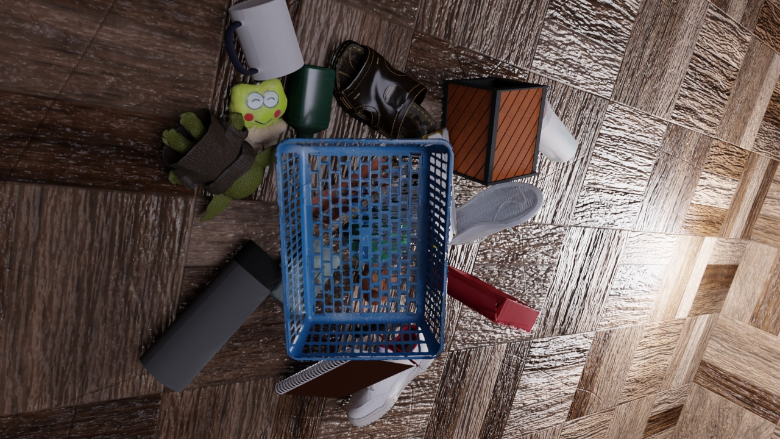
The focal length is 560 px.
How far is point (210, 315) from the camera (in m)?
0.836
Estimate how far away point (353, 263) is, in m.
0.842
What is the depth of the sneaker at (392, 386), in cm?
115.6
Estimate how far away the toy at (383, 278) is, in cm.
108.7
